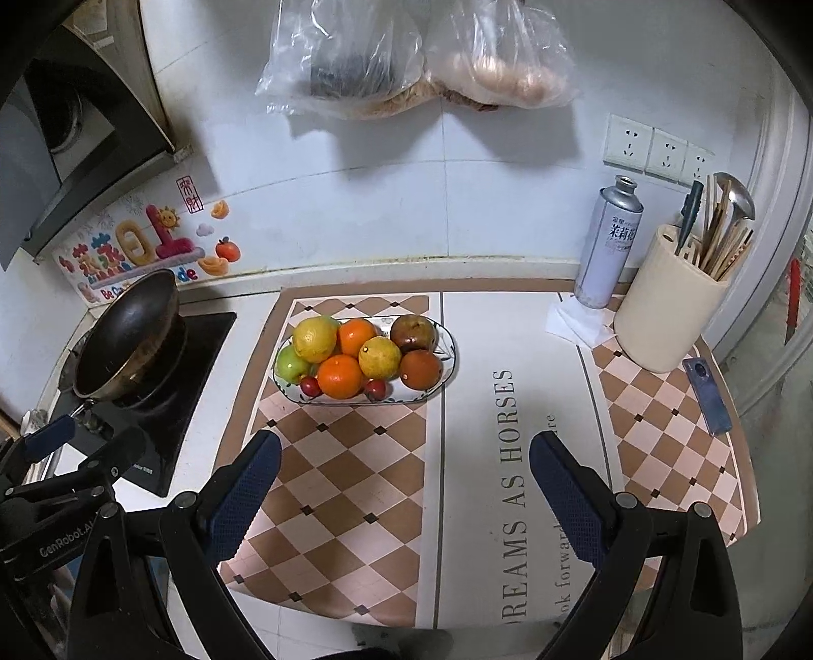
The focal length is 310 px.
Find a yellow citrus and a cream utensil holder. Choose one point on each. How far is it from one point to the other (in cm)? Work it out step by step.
Yellow citrus: at (380, 357), depth ≈ 39.9 cm
Cream utensil holder: at (671, 315), depth ≈ 32.8 cm
Difference across the image ≈ 41.8 cm
Depth difference = 39.9 - 32.8 = 7.1 cm
Distance = √(difference across the image² + depth difference²) = √(41.8² + 7.1²) = 42.4 cm
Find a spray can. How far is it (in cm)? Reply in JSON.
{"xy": [613, 244], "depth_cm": 39.8}
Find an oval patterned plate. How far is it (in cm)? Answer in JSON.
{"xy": [448, 351], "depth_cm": 45.0}
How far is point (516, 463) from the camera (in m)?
0.357
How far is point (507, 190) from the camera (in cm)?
44.2
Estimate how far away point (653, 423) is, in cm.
35.0
